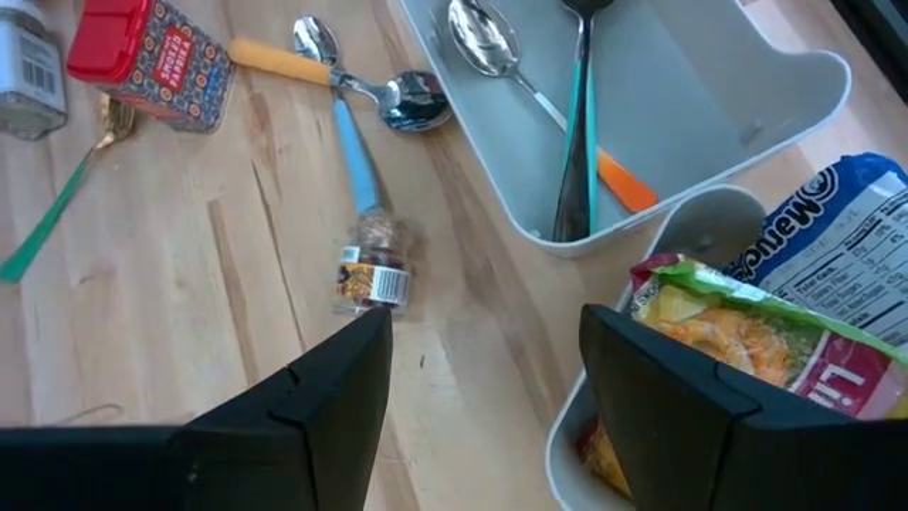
**Question:** From what you can see on screen, is the small spice jar at (372, 273) up or down from the red-lidded tin at (149, 57)?
**Answer:** down

**Question:** Is the direct distance between the white bin at (681, 233) and the gripper's fingertips at most 20cm? True or false?
**Answer:** true

**Question:** Which way, left or right, should the small spice jar at (372, 273) be dragged across the image to reach the grey tray at (710, 98)?
**Answer:** right

**Question:** The red-lidded tin at (149, 57) is the destination. Which way should the small spice jar at (372, 273) be pushed: left or right?
**Answer:** left

**Question:** Is it true that advancing the gripper 40cm would make its fingertips overshoot the red-lidded tin at (149, 57)? True or false?
**Answer:** true

**Question:** Determine whether a 20cm forward translation of the gripper moves the fingertips beyond the point level with the small spice jar at (372, 273). True or false?
**Answer:** true

**Question:** So if the arm pushes the gripper 7cm forward, do the fingertips end up past the grey tray at (710, 98) or not? True or false?
**Answer:** false

